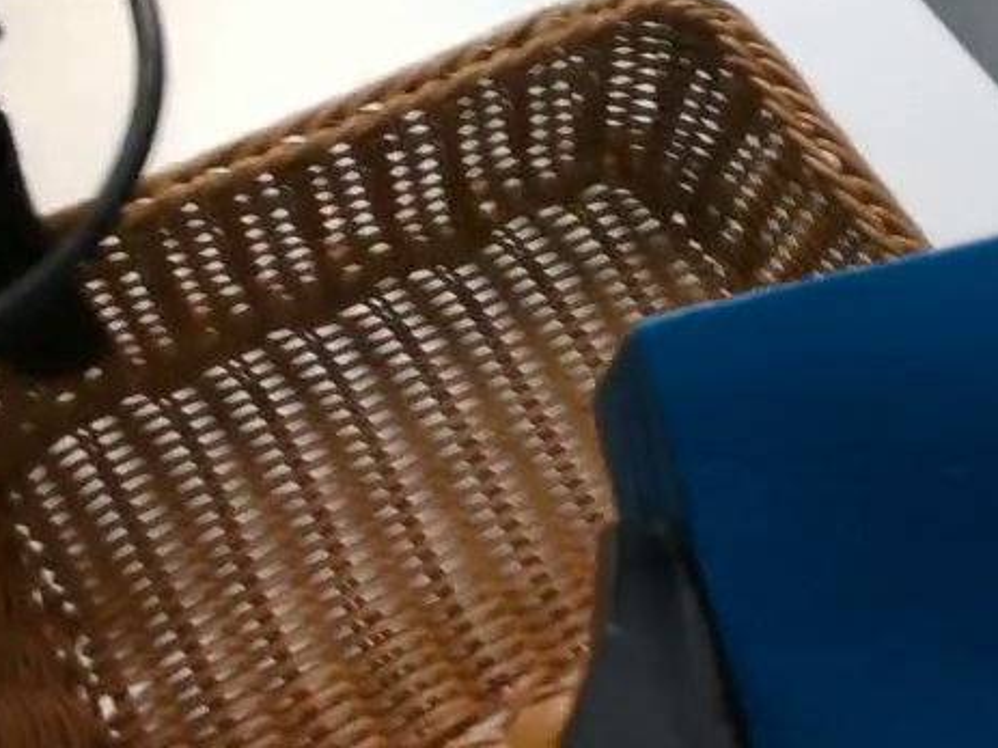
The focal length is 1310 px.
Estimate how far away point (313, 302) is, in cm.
49.8
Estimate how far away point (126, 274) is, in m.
0.446
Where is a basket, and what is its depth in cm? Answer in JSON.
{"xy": [361, 427], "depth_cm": 47.9}
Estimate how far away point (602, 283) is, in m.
0.517
